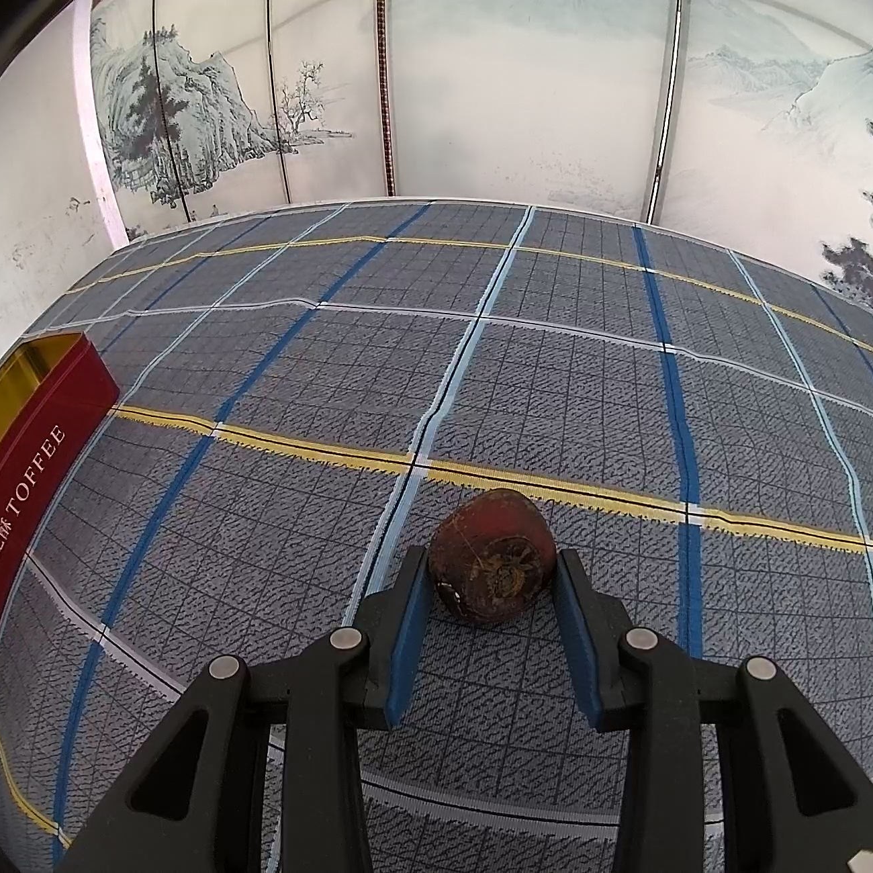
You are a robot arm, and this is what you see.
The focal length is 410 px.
**Question:** Does the dark reddish-brown fruit located at column 493, row 550 surpass 2 cm in width? Write 1 for yes and 0 for no.
**Answer:** 1

**Question:** Camera distance of the dark reddish-brown fruit located at column 493, row 550? (Unit: cm) A rough figure will do.
**Answer:** 10 cm.

